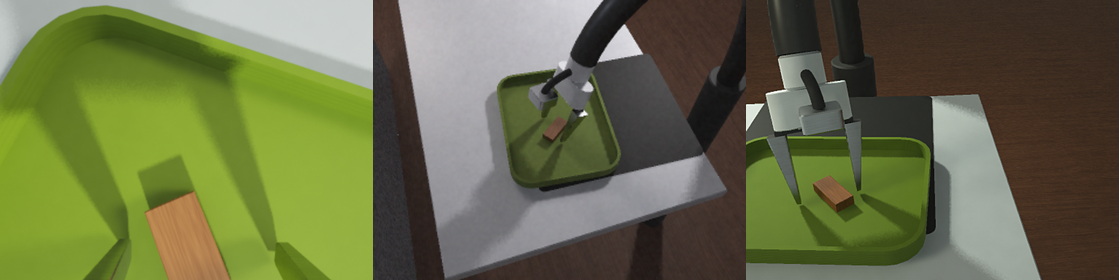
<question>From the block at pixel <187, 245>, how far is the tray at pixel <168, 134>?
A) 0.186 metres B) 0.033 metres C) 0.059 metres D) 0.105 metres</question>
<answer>C) 0.059 metres</answer>
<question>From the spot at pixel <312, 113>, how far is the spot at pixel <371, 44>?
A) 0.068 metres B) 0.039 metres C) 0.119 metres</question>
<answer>A) 0.068 metres</answer>
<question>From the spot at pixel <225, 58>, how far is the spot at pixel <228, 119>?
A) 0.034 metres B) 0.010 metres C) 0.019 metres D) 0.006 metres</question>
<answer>A) 0.034 metres</answer>
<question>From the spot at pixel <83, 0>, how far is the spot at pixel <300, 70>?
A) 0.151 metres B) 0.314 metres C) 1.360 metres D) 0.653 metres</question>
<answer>A) 0.151 metres</answer>
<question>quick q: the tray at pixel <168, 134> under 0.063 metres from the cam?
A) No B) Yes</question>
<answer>A) No</answer>
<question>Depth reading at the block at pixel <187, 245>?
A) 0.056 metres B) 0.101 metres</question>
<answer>B) 0.101 metres</answer>
